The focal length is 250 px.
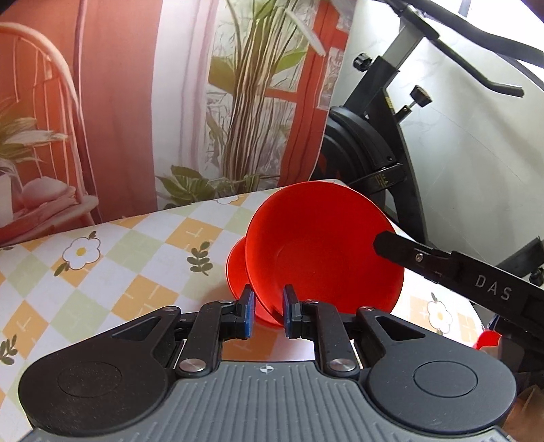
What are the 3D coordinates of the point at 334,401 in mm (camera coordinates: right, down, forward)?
(15, 38, 46)

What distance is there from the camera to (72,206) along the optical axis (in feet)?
1.129

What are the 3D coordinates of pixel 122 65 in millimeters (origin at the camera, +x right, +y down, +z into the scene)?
(-195, -223, 249)

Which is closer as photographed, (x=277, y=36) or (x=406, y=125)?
(x=277, y=36)

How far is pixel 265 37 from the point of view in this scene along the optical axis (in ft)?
1.101

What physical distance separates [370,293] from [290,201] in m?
0.094

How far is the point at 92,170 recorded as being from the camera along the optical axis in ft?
1.112

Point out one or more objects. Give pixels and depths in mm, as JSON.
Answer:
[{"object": "checked flower cloth", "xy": [118, 272], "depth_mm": 253}, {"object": "black exercise bike", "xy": [374, 152], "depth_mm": 582}, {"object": "red bowl", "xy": [322, 251], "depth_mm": 207}, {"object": "printed backdrop", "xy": [135, 102], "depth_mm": 306}]

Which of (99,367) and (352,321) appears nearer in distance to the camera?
(99,367)

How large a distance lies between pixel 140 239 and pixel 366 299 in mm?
266

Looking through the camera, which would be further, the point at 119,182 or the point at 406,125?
the point at 406,125

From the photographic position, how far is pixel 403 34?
394mm

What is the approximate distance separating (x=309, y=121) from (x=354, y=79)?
276 mm

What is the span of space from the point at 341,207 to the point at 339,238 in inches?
1.04

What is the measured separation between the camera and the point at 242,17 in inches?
11.49

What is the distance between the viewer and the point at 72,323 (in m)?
0.195

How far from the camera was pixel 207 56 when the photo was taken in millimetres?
319

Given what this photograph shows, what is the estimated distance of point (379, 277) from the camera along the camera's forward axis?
18.0cm
